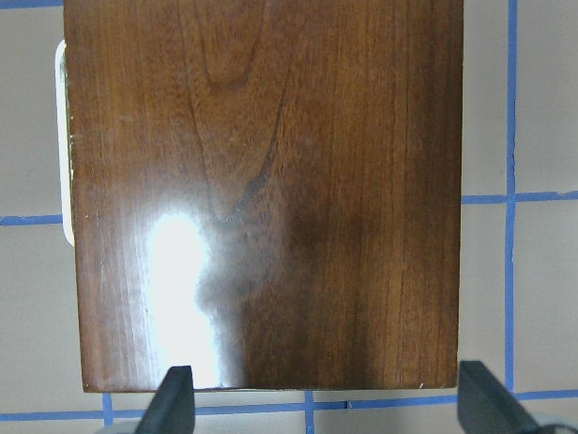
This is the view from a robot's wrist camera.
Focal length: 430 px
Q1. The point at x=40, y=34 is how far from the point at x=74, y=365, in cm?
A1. 38.9 centimetres

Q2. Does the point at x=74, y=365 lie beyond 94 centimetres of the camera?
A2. no

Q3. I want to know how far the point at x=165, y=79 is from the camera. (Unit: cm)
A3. 28.0 centimetres

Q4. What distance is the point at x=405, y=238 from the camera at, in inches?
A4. 11.5 inches

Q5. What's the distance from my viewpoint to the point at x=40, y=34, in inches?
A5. 19.3 inches

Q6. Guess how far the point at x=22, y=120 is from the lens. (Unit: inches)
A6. 19.6 inches

